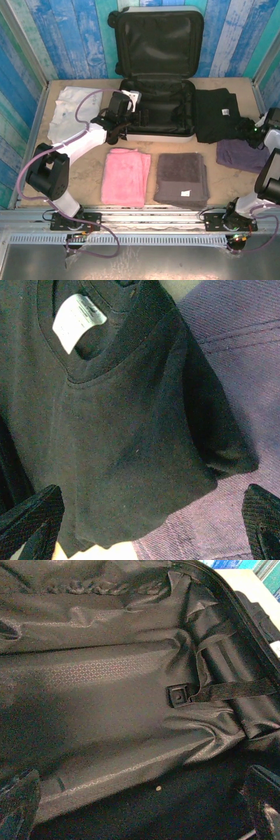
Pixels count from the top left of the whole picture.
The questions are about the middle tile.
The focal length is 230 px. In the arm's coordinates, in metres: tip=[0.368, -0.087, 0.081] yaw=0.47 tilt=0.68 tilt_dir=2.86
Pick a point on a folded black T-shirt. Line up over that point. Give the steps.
Folded black T-shirt: at (113, 425)
Going straight down, the gripper lands at: (162, 490)
Gap right in the picture ≈ -0.046 m
Gap up in the picture ≈ 0.026 m
Picture right, in the arm's axes = (cos(yaw), sin(yaw)) = (cos(0.47), sin(0.47)) = (0.892, 0.453)
Picture up, in the arm's axes = (-sin(yaw), cos(yaw)) = (-0.453, 0.892)
Move = gap right × picture right + gap up × picture up = -0.046 × (0.892, 0.453) + 0.026 × (-0.453, 0.892) = (-0.053, 0.002) m
New position = tip + move = (0.368, -0.087) + (-0.053, 0.002) = (0.315, -0.085) m
Distance to move = √((-0.053)² + 0.002²) = 0.053 m
Lined up before the move (within 0.02 m)? 0.053 ≥ 0.02, so no
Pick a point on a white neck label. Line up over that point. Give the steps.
White neck label: at (77, 314)
Going straight down, the gripper lands at: (162, 490)
Gap right in the picture ≈ -0.096 m
Gap up in the picture ≈ 0.113 m
Picture right, in the arm's axes = (cos(yaw), sin(yaw)) = (cos(0.47), sin(0.47)) = (0.892, 0.453)
Picture up, in the arm's axes = (-sin(yaw), cos(yaw)) = (-0.453, 0.892)
Move = gap right × picture right + gap up × picture up = -0.096 × (0.892, 0.453) + 0.113 × (-0.453, 0.892) = (-0.137, 0.057) m
New position = tip + move = (0.368, -0.087) + (-0.137, 0.057) = (0.231, -0.030) m
Distance to move = √((-0.137)² + 0.057²) = 0.148 m
Lined up before the move (within 0.02 m)? 0.148 ≥ 0.02, so no
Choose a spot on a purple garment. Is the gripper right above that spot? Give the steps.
Purple garment: at (277, 391)
Going straight down, the gripper lands at: (162, 490)
Gap right in the picture ≈ 0.043 m
Gap up in the picture ≈ 0.044 m
Picture right, in the arm's axes = (cos(yaw), sin(yaw)) = (cos(0.47), sin(0.47)) = (0.892, 0.453)
Picture up, in the arm's axes = (-sin(yaw), cos(yaw)) = (-0.453, 0.892)
Move = gap right × picture right + gap up × picture up = 0.043 × (0.892, 0.453) + 0.044 × (-0.453, 0.892) = (0.018, 0.059) m
New position = tip + move = (0.368, -0.087) + (0.018, 0.059) = (0.386, -0.028) m
Distance to move = √(0.018² + 0.059²) = 0.062 m
Lined up (within 0.02 m)? 0.062 ≥ 0.02, so no
